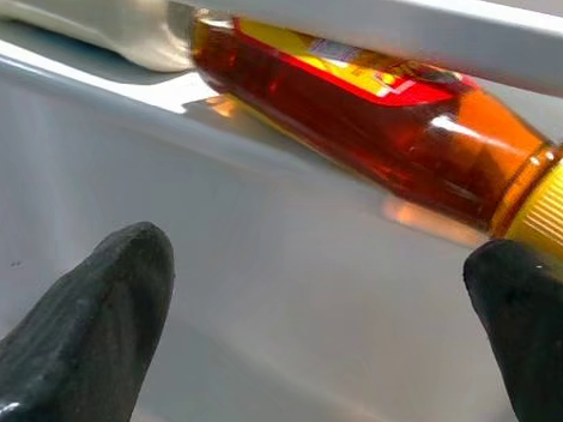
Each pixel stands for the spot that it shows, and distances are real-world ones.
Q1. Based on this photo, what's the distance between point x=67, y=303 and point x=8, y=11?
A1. Best guess: 18.6 centimeters.

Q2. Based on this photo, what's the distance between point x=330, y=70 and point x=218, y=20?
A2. Best guess: 4.1 centimeters.

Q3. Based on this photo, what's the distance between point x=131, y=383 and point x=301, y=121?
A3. Best guess: 8.3 centimeters.

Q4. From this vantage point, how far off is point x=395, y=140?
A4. It's 12.0 centimeters away.

